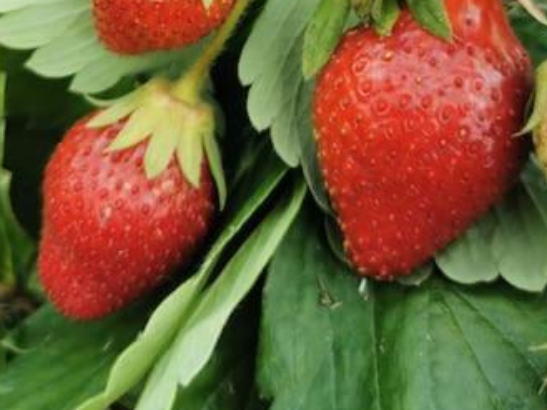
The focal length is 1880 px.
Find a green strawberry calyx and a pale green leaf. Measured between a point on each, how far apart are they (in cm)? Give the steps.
Green strawberry calyx: at (167, 130), depth ~ 26.7 cm
Pale green leaf: at (93, 352), depth ~ 27.7 cm
Gap across the image ~ 3.5 cm
Depth gap = 27.7 - 26.7 = 1.0 cm
Distance = sqrt(gap across the image**2 + depth gap**2) = sqrt(3.5**2 + 1.0**2) = 3.6 cm
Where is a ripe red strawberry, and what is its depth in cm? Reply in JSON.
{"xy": [421, 128], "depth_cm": 25.4}
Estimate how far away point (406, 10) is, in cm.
26.1
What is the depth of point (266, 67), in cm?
27.3
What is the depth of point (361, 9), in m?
0.262
